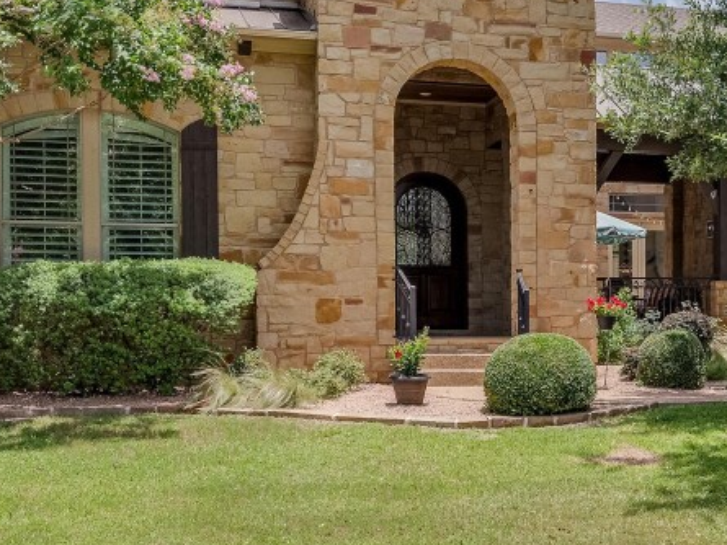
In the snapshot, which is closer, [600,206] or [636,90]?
[636,90]

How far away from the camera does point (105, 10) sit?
8.70m

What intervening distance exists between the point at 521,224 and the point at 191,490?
627cm

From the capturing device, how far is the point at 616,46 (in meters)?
17.0

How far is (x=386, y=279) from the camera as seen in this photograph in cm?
1229

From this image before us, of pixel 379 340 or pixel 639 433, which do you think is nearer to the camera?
pixel 639 433

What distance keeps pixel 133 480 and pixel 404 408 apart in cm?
348

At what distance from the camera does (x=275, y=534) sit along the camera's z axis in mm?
6217

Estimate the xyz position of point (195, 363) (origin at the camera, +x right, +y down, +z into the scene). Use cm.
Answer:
(-189, 101, 1198)

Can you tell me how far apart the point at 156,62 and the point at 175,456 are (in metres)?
3.50

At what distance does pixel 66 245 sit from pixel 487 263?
23.0 feet

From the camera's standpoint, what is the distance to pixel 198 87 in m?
9.86

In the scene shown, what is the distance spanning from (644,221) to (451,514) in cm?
2112

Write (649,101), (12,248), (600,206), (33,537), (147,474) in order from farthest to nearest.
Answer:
(600,206), (12,248), (649,101), (147,474), (33,537)

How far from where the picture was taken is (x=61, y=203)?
1261cm

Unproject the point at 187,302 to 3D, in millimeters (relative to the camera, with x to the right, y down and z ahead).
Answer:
(-1928, 294, 11493)

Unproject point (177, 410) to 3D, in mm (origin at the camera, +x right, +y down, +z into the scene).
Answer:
(-1873, 1393, 10839)

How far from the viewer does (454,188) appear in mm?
16718

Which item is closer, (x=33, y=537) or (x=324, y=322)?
(x=33, y=537)

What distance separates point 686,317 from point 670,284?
1.98 m

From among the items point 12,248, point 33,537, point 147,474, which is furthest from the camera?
point 12,248

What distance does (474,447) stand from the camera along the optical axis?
861 cm

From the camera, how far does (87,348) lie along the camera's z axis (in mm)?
11836
